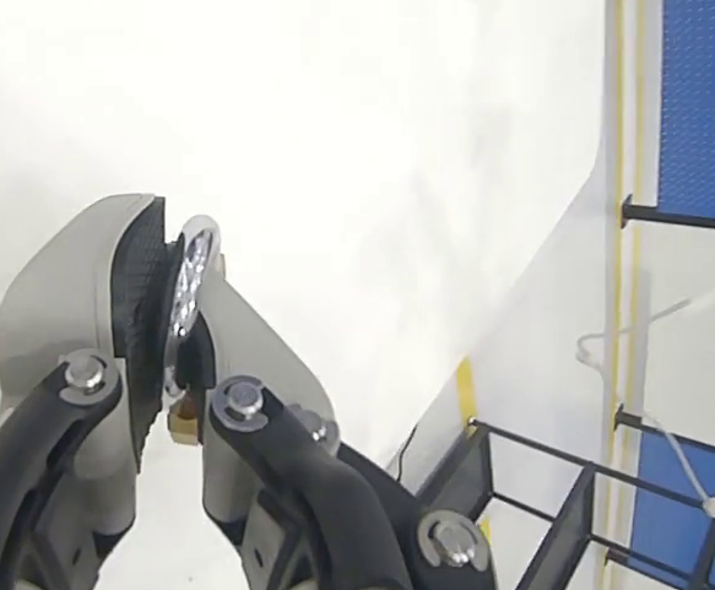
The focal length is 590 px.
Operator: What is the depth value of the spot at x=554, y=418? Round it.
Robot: 3.4 m
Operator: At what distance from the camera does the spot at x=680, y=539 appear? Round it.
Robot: 4.4 m
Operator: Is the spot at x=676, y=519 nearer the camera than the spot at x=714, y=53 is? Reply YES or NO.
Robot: NO
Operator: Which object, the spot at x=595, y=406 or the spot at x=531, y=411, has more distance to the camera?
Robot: The spot at x=595, y=406
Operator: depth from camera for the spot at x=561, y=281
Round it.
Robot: 3.0 m
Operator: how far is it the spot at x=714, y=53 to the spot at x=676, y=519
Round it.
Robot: 2.9 m
